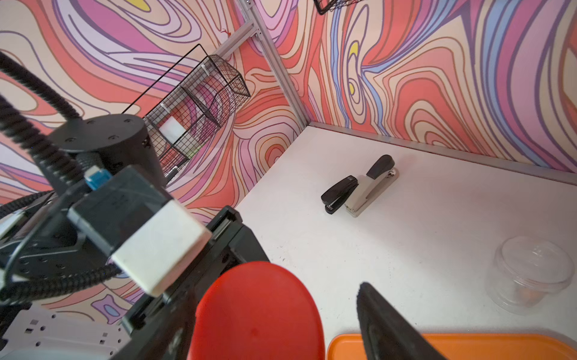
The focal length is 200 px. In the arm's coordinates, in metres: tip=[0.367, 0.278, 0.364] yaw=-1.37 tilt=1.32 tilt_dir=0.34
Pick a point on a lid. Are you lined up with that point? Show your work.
Lid: at (259, 311)
Going straight down, the gripper lands at: (286, 299)
Gap right in the image ≈ -0.011 m
Gap up in the image ≈ -0.005 m
Image right, in the arm's axes = (cos(yaw), sin(yaw)) = (cos(-1.37), sin(-1.37)) = (0.199, -0.980)
Image up, in the arm's axes = (-sin(yaw), cos(yaw)) = (0.980, 0.199)
Move = gap right × image right + gap up × image up = -0.011 × (0.199, -0.980) + (-0.005) × (0.980, 0.199) = (-0.007, 0.010) m
Goal = tip + move = (0.367, 0.278) + (-0.007, 0.010) = (0.360, 0.288) m
Distance to move = √((-0.007)² + 0.010²) = 0.012 m
Lined up (within 0.02 m)? 0.012 < 0.02, so yes
